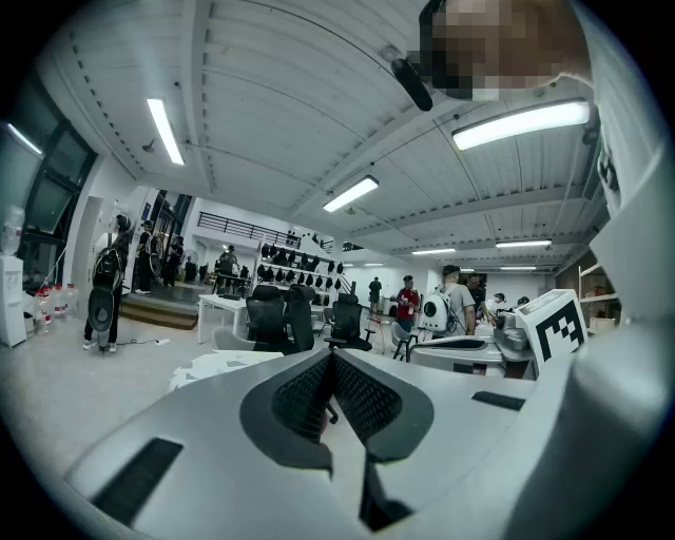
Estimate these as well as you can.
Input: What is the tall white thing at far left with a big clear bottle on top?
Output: A water dispenser
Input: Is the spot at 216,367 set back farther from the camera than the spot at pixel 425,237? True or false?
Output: False
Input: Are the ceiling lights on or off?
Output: The ceiling lights are on.
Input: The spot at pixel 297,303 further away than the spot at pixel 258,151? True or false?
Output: False
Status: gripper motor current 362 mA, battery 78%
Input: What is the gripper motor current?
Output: The gripper motor current is 362 mA.
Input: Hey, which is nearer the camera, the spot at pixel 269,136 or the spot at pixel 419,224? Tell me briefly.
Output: Going with the spot at pixel 269,136.
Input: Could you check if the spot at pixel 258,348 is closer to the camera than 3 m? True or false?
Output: True
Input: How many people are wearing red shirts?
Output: One
